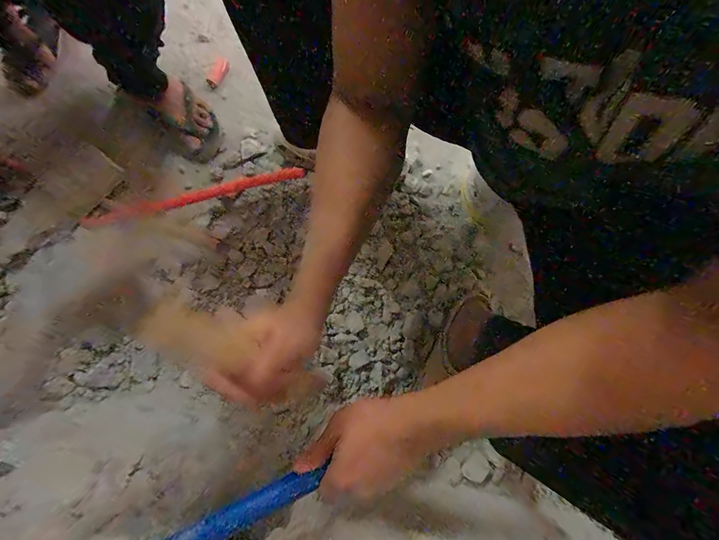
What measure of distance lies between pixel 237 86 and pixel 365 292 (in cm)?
56.1

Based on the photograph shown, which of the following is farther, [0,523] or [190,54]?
[190,54]

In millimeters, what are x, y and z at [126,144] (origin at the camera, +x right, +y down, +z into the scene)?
(-451, -243, 657)

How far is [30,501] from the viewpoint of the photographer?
34.9cm

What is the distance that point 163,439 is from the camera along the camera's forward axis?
0.537 m

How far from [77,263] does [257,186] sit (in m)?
0.363

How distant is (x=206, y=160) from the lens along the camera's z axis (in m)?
0.731

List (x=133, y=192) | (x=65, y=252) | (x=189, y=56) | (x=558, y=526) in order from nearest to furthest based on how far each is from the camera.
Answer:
(x=558, y=526) → (x=65, y=252) → (x=133, y=192) → (x=189, y=56)

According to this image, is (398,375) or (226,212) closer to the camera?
(398,375)

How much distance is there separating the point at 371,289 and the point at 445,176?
325 millimetres

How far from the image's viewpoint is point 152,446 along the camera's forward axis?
1.700ft

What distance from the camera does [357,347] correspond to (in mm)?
621

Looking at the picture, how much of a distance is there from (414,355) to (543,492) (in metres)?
0.321

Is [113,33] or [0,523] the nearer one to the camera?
[0,523]

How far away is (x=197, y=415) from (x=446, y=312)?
482 millimetres

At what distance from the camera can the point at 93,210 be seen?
642 millimetres

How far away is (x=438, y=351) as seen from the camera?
0.625 m

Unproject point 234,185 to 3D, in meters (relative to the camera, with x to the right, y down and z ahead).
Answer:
(-0.267, -0.180, 0.721)

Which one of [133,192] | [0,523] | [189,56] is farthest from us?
[189,56]

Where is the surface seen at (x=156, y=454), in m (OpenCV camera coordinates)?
(-0.303, 0.275, 0.506)

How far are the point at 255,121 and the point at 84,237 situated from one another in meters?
0.411

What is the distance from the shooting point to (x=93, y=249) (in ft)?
2.140

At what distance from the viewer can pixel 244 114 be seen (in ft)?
2.493
